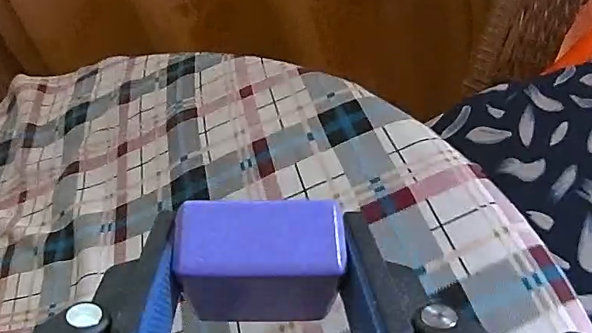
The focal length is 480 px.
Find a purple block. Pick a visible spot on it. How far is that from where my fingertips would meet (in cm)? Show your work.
Where the fingertips would meet: at (261, 233), depth: about 12.9 cm
Purple block: at (244, 259), depth: about 9.8 cm
Ahead = object depth - fingertip depth = 9.8 - 12.9 = -3.1 cm
Right of the fingertips: about -0.4 cm
Down from the fingertips: about -0.3 cm
Distance = sqrt(ahead^2 + right^2 + down^2) = sqrt((-3.1)^2 + (-0.4)^2 + (-0.3)^2) = 3.1 cm
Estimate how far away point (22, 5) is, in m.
0.503
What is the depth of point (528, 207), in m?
0.219
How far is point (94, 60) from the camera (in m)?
0.565
